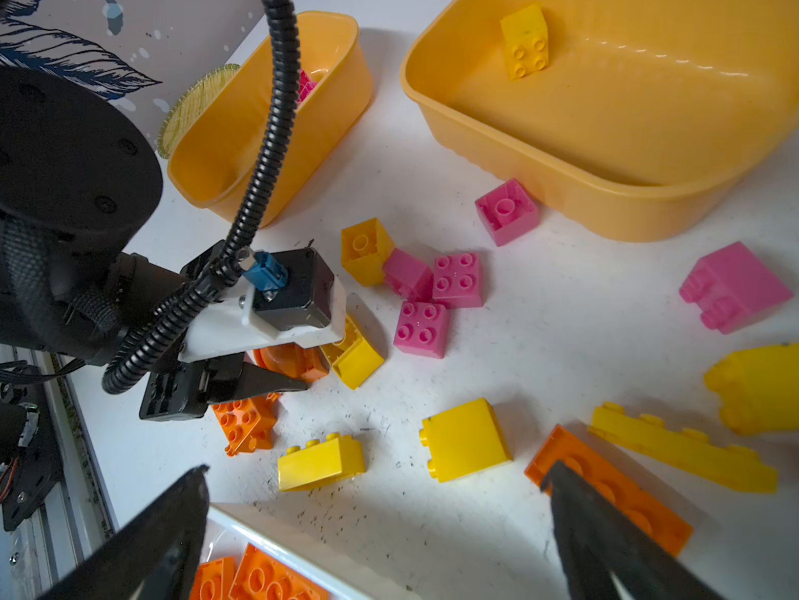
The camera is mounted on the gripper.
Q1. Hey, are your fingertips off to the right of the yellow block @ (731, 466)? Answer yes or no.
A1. no

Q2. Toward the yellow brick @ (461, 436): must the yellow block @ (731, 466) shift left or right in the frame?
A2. left

